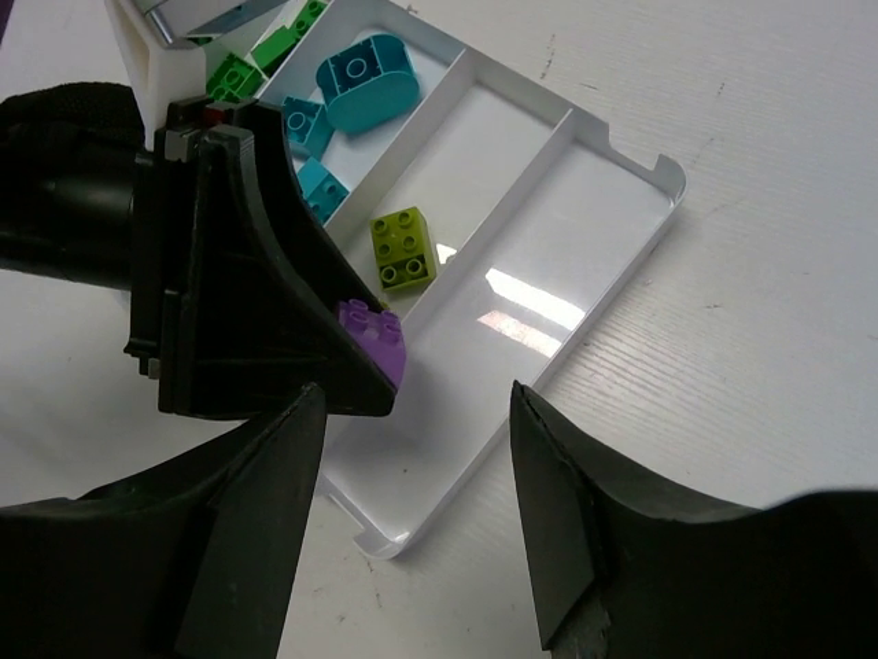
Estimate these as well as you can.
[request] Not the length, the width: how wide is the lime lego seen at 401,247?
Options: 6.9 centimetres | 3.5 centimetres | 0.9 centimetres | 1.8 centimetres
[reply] 3.5 centimetres
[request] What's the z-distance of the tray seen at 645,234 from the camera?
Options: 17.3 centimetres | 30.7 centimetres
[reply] 30.7 centimetres
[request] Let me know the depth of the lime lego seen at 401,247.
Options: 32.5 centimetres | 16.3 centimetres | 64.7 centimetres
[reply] 32.5 centimetres
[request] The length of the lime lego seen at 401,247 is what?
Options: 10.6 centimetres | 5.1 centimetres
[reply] 5.1 centimetres
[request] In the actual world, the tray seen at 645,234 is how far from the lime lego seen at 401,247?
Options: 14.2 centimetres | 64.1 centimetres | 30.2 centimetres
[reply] 14.2 centimetres
